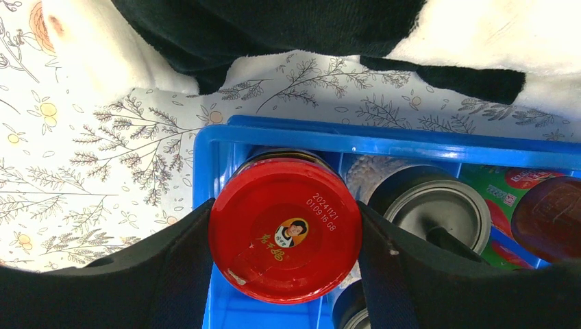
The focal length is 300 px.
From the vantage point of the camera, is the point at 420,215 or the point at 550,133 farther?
the point at 550,133

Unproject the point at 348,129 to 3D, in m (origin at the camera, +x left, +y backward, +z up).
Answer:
(-0.045, -0.236, 0.030)

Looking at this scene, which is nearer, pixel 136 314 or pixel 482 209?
pixel 136 314

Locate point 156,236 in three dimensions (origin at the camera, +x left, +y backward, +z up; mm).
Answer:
(44, -96, -22)

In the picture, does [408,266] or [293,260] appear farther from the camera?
[293,260]

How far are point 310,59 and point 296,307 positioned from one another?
0.764 ft

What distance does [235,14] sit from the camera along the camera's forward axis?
0.125 metres

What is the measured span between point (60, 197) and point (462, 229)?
12.57 inches

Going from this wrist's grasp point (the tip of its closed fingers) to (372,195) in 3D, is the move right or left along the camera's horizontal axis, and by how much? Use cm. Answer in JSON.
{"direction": "right", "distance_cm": 4.9}

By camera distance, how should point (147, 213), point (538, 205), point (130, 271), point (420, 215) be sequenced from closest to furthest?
1. point (130, 271)
2. point (420, 215)
3. point (538, 205)
4. point (147, 213)

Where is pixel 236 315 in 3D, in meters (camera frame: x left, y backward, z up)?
(0.053, -0.278, -0.140)

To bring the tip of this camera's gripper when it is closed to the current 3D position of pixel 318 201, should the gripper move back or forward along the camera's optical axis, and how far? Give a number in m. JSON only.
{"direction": "back", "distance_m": 0.027}

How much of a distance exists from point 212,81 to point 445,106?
0.193 meters

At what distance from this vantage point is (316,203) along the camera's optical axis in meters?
0.123

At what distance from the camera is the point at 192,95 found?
0.793 ft

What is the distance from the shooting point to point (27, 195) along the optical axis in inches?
10.35

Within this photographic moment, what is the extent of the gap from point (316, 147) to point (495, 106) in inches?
7.27

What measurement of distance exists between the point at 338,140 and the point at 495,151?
3.77 inches

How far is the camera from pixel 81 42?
0.548 ft

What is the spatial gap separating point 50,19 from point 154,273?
6.76 inches

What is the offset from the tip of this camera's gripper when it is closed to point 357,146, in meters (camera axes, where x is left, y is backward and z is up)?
(-0.040, -0.023, 0.031)

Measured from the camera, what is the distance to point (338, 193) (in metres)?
0.122

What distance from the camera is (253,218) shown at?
0.123m

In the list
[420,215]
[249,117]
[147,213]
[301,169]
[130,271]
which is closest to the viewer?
[130,271]

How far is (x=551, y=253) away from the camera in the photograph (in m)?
0.164

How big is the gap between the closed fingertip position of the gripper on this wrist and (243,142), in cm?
4.7

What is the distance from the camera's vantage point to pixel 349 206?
0.124 meters
